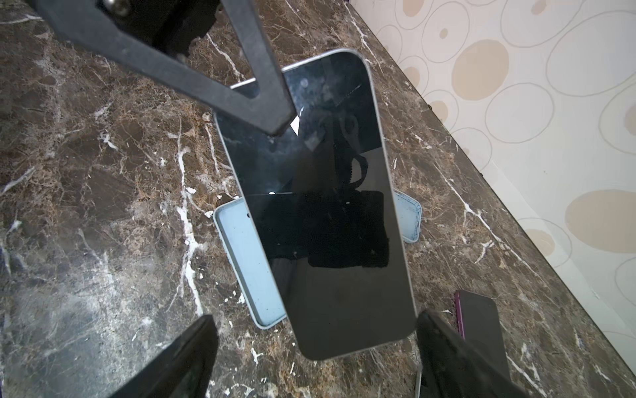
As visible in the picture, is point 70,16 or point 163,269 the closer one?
point 70,16

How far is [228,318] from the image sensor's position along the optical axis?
24.5 cm

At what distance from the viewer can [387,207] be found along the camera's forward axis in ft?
0.356

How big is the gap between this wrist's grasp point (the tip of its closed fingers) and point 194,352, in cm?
4.5

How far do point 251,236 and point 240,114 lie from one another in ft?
0.715

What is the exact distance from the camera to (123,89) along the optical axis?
0.322 meters

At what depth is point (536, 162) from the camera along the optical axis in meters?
0.425

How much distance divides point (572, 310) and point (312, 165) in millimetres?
569

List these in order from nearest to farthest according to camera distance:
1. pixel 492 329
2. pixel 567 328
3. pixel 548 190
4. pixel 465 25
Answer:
pixel 492 329, pixel 567 328, pixel 548 190, pixel 465 25

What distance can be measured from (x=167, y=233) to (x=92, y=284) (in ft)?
0.250

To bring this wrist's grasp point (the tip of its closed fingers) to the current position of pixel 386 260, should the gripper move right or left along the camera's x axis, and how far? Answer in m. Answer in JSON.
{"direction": "right", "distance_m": 0.036}

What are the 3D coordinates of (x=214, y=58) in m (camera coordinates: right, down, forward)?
(-0.183, -0.231, 0.395)

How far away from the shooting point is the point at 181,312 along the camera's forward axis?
23.6cm

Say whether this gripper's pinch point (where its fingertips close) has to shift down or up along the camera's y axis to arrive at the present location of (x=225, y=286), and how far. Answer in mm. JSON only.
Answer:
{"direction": "down", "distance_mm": 45}

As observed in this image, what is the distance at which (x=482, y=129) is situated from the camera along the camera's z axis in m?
0.482

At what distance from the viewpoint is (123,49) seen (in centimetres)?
7.5

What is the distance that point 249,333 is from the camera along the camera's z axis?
9.64 inches

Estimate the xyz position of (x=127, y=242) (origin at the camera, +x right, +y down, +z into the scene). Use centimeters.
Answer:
(-21.2, 4.7, 24.8)

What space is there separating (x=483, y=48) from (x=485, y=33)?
0.080ft

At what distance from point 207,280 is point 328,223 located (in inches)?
8.26

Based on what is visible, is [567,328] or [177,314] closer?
[177,314]

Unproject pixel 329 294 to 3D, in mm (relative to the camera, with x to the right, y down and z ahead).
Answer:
(6, 48, 119)

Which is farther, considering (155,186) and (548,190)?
(548,190)

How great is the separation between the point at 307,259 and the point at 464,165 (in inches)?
18.97

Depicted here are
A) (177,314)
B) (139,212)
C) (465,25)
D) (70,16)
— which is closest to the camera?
(70,16)

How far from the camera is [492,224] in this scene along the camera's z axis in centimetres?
42.1

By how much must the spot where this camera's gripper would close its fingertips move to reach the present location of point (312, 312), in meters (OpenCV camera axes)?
(-0.002, 0.008, 0.028)
